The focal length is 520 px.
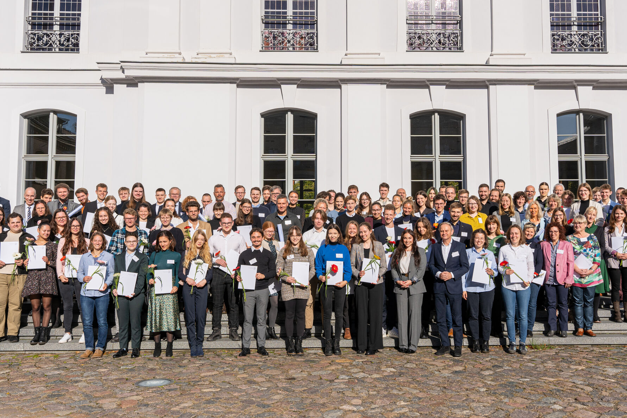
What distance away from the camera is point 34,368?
6350 millimetres

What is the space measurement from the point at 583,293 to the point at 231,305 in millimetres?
5165

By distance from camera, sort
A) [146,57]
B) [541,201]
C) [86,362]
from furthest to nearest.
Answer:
[146,57], [541,201], [86,362]

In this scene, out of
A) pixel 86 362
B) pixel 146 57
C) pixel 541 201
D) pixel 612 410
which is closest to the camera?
pixel 612 410

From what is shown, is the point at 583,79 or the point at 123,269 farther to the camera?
the point at 583,79

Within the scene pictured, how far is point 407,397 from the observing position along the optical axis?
16.7 feet

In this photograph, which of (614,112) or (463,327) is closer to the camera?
(463,327)

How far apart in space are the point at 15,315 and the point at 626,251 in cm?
922

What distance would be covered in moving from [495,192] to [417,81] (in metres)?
4.38

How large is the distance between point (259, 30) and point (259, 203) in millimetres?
4978

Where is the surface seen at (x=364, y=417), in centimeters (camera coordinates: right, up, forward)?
(45, -184, 453)

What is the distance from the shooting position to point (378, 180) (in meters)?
11.9

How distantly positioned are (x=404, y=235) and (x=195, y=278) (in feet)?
9.69

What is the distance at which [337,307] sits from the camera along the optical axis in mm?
7203

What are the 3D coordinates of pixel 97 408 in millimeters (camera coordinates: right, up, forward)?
(-2022, -1868, 4822)

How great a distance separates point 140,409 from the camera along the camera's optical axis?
4750 mm

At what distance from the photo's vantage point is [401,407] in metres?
4.79

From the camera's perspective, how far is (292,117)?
12.5m

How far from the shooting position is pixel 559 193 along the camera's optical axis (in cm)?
956

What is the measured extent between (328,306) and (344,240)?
95 centimetres

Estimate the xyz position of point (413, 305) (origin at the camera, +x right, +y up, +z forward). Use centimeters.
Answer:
(140, -135, 719)

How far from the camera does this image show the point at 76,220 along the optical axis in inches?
288

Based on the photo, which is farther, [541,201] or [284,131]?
[284,131]
